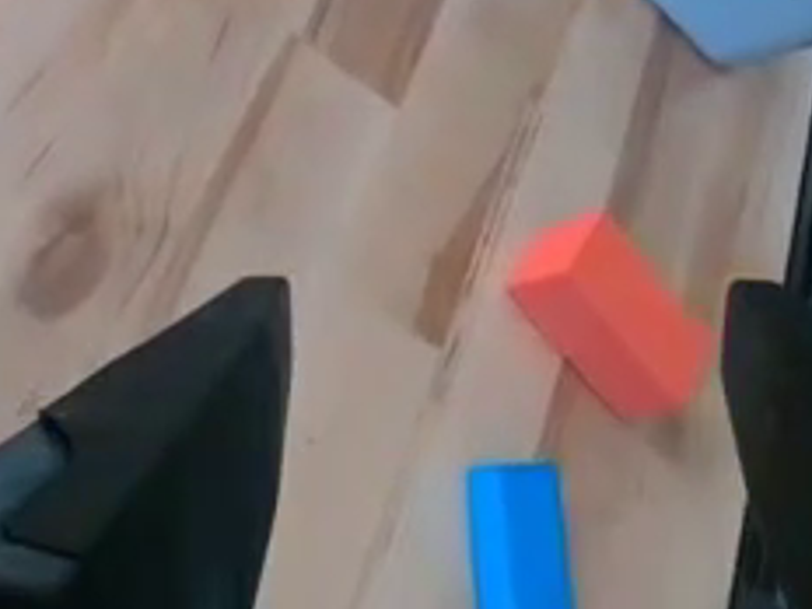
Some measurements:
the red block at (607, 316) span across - 4 centimeters.
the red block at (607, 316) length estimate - 7 centimeters.
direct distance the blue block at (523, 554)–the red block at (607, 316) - 7 centimeters.
